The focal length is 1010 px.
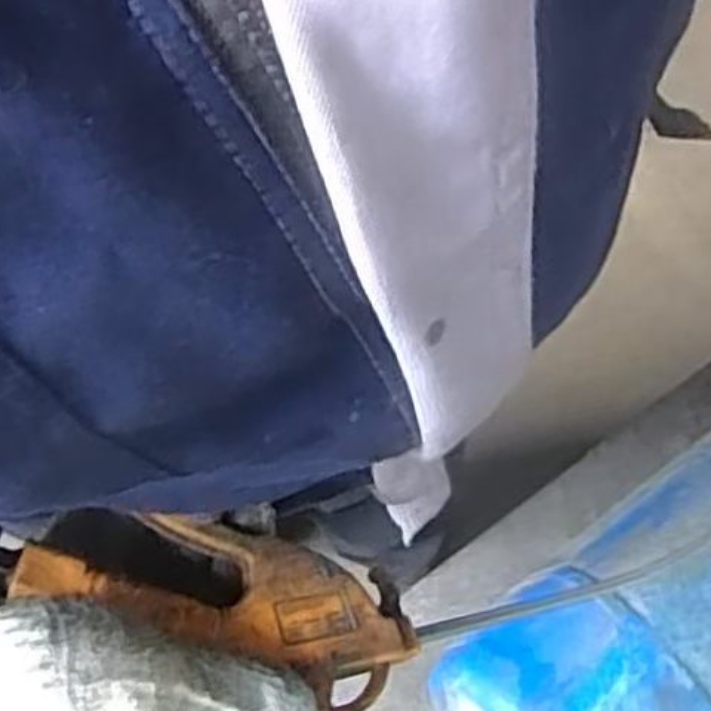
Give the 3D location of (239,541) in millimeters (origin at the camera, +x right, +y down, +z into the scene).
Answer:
(-40, 64, 343)

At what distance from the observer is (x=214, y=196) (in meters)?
0.159

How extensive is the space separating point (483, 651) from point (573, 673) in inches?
2.12

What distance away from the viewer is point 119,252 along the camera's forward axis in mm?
156

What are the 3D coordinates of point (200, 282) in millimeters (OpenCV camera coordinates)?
(-26, -12, 167)

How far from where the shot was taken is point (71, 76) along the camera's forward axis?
0.136 metres

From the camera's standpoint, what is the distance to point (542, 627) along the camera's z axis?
0.570 meters

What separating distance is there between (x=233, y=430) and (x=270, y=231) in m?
0.064

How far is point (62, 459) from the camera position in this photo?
0.189 m

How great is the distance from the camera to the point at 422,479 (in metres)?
0.397

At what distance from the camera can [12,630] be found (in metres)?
0.273

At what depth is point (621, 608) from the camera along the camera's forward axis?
0.560 m

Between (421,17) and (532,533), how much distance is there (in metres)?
0.720

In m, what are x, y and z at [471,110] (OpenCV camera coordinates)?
(0.018, -0.038, 0.161)

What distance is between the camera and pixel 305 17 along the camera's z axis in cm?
13.6
